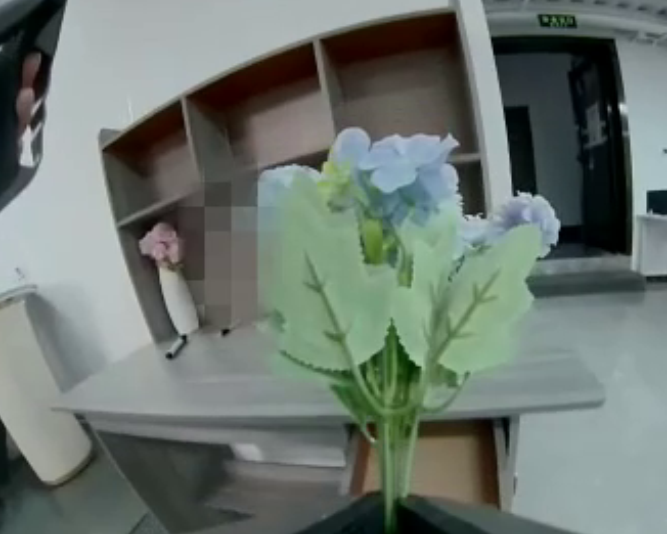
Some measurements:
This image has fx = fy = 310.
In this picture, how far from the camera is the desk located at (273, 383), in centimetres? Its depth is about 40.5cm.
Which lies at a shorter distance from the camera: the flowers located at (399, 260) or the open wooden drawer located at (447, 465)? The flowers is closer to the camera.
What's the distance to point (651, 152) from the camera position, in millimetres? Roughly 2200mm from the viewpoint.
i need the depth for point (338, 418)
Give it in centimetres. I'd estimate 29.4cm.
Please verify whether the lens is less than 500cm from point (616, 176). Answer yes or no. yes
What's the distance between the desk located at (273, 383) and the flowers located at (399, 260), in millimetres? I'd say 350mm.
